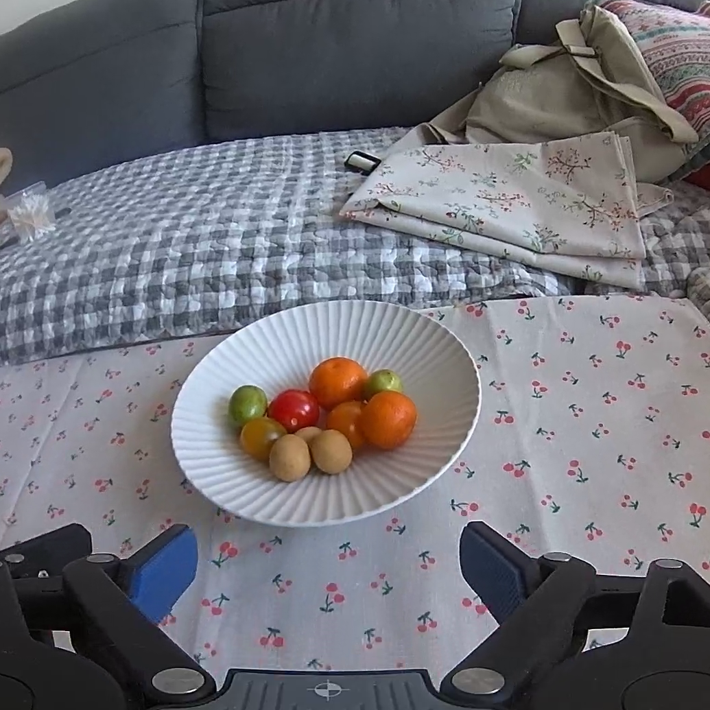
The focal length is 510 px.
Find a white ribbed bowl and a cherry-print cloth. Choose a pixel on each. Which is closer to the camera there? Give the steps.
White ribbed bowl: at (277, 353), depth: about 41.6 cm
Cherry-print cloth: at (623, 443), depth: about 32.1 cm
Compare the depths: 32.1 < 41.6
Answer: cherry-print cloth
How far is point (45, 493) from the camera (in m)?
0.380
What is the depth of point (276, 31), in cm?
73.5
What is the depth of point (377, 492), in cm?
29.5
